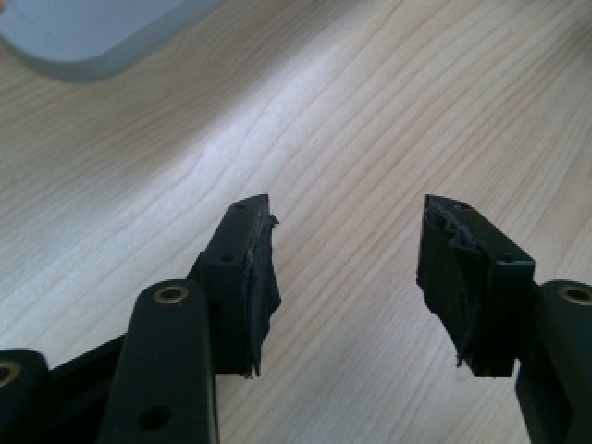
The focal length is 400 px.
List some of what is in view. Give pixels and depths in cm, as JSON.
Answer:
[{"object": "box", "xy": [89, 37], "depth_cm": 13.8}]

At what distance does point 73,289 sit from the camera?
0.420ft

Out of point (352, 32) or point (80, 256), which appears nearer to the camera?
point (80, 256)

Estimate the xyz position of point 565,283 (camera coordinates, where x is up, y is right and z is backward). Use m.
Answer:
(-0.011, 0.049, -0.071)

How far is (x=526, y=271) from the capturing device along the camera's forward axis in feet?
0.233

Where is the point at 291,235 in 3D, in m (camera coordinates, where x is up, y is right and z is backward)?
(-0.005, -0.002, -0.149)

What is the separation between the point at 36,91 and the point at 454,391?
185mm

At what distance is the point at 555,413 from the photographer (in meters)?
0.064

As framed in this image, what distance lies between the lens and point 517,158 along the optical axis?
0.184m

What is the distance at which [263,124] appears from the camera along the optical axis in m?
0.157

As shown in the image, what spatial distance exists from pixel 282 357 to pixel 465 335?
7.5 cm

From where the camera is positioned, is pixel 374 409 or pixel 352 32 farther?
pixel 352 32

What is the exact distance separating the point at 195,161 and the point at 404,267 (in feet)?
0.293

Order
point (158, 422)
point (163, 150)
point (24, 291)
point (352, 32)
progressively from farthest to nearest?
point (352, 32)
point (163, 150)
point (24, 291)
point (158, 422)

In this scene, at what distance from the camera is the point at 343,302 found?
14.8cm

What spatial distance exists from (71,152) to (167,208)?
3.7 centimetres

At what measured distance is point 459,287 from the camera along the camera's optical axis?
8.2 cm

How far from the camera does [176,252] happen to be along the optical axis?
0.138 metres
